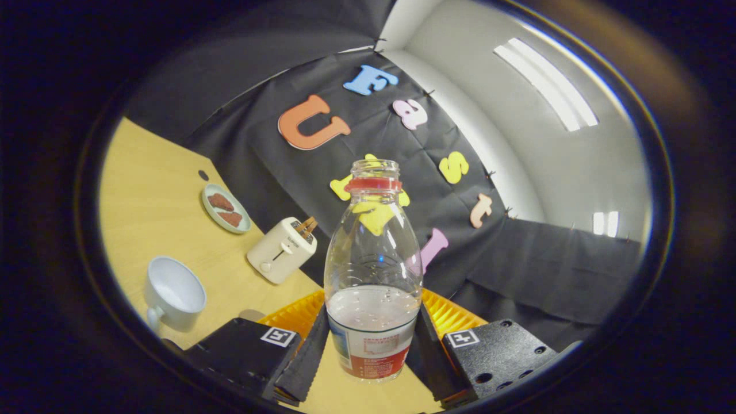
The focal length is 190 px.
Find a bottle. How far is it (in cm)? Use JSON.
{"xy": [373, 276], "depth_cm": 9.4}
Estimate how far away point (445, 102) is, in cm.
115.9
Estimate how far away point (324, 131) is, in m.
0.803
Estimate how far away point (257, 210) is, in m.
0.698
